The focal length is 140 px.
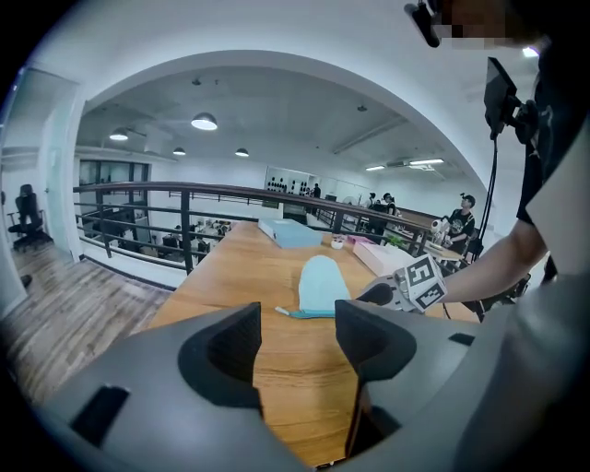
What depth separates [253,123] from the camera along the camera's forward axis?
388.5cm

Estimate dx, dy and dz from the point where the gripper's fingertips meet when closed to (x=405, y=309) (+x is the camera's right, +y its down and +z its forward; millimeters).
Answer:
(213, 99, 108)

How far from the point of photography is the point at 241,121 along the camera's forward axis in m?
3.723

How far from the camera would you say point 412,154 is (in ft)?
11.436

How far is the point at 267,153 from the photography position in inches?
212.96

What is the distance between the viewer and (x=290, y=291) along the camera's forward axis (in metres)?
0.355

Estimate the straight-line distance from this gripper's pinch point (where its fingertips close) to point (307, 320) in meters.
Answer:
0.215

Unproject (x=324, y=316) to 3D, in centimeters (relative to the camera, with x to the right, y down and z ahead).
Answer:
(6.7, 18.9, 28.6)

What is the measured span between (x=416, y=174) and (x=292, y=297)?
20.360 ft

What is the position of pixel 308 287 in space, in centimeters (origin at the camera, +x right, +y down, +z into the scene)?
(3.3, 13.9, 34.9)

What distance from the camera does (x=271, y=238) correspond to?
0.698 metres

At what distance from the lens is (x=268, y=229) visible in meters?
0.715

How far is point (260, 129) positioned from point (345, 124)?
9.834 feet

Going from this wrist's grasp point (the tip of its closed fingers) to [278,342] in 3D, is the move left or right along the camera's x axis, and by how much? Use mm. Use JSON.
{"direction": "left", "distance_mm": 38}

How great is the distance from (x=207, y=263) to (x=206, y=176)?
6.574 metres

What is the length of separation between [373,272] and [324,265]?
0.291 m

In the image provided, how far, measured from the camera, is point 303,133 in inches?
174.89

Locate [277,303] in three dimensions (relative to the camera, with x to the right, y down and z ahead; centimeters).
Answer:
(-4.4, 16.5, 30.6)

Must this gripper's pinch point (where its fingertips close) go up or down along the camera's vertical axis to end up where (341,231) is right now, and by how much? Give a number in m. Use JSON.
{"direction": "up", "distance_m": 0.072}

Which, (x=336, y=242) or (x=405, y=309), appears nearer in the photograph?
(x=405, y=309)

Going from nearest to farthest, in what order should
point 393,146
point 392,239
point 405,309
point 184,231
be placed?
1. point 405,309
2. point 392,239
3. point 184,231
4. point 393,146

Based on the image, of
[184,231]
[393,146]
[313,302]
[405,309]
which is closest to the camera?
[405,309]

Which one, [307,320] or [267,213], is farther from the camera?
[267,213]

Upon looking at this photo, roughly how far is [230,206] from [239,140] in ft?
9.441

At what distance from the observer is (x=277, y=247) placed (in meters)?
0.612

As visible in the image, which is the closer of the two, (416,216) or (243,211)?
(416,216)

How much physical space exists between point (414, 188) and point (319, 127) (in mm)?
4036
